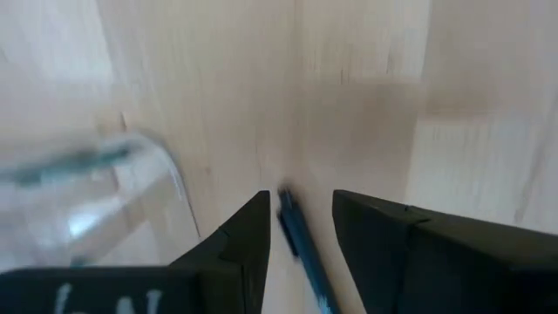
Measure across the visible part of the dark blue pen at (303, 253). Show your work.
Physical size ≈ 1.2 cm
Edges: (295, 257), (316, 248)
Apparent size = √((316 - 295)² + (257 - 248)²) = 23 px
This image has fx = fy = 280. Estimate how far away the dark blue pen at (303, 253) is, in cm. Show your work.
Depth = focal length × physical size / apparent size = 280 × 1.2 / 23 = 14.6 cm
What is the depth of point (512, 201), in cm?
11.7
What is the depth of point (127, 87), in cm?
14.1
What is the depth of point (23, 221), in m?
0.198
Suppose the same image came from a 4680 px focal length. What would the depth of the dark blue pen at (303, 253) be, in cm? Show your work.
Depth = focal length × physical size / apparent size = 4680 × 1.2 / 23 = 244.2 cm
